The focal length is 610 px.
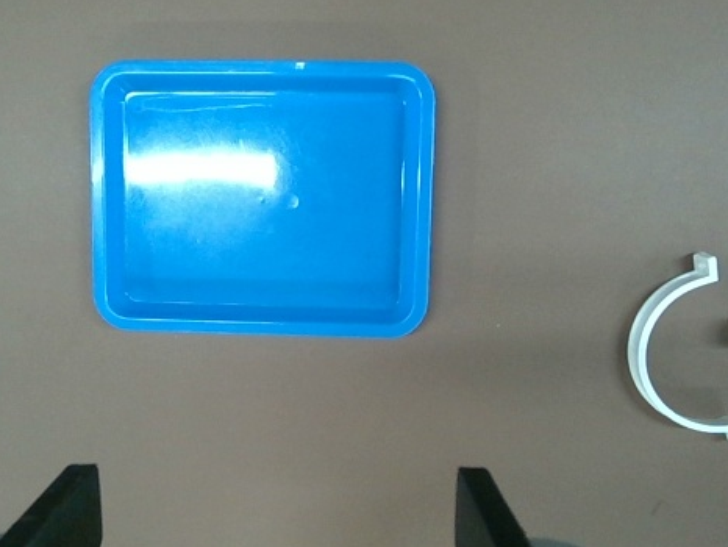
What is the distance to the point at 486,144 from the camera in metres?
0.614

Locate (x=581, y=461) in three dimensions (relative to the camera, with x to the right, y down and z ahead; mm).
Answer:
(228, 198, 653)

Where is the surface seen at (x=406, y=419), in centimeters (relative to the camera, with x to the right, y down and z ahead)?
(4.4, 15.3, 64.1)

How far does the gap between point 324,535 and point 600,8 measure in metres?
0.608

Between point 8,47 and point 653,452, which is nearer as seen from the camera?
point 8,47

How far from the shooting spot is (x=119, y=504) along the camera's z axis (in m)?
0.641

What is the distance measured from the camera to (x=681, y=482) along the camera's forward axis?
0.660 meters

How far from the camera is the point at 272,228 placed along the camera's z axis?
613mm

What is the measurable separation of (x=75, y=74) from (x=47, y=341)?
280 mm

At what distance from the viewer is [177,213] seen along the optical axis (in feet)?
1.995

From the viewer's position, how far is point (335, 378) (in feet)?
2.079

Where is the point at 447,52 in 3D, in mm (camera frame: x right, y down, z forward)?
(81, -218, 603)

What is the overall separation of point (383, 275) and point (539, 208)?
17.0 centimetres

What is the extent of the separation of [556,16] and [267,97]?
0.293 metres

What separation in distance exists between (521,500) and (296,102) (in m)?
0.477

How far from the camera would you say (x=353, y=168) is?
61.0 centimetres

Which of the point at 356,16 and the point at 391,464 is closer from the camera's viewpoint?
the point at 356,16

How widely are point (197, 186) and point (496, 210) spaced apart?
0.303 metres

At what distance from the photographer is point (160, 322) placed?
0.592 m

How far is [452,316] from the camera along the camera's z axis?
0.631 m
